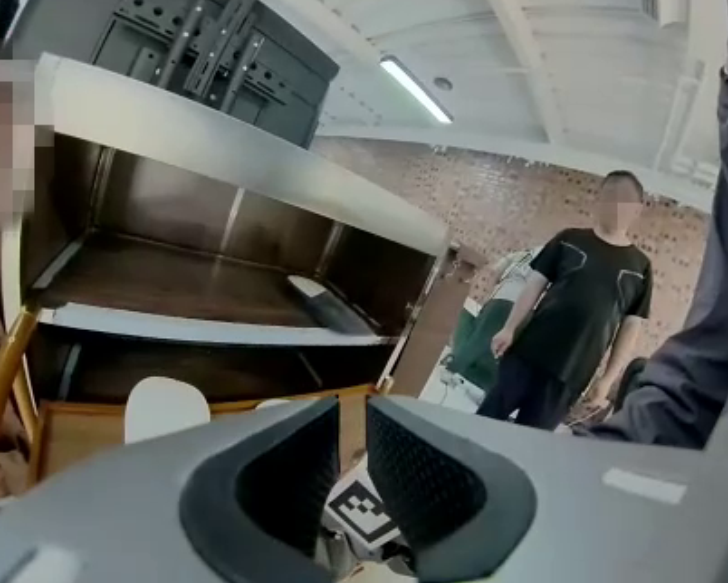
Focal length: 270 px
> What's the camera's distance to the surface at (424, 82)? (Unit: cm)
262.2 centimetres
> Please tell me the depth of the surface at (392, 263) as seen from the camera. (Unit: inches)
29.5 inches
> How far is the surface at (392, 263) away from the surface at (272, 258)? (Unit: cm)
39.2 centimetres
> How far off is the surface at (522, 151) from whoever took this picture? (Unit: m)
2.769 metres
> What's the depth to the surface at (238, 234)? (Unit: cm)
75.4 centimetres
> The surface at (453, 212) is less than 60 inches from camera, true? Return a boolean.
False
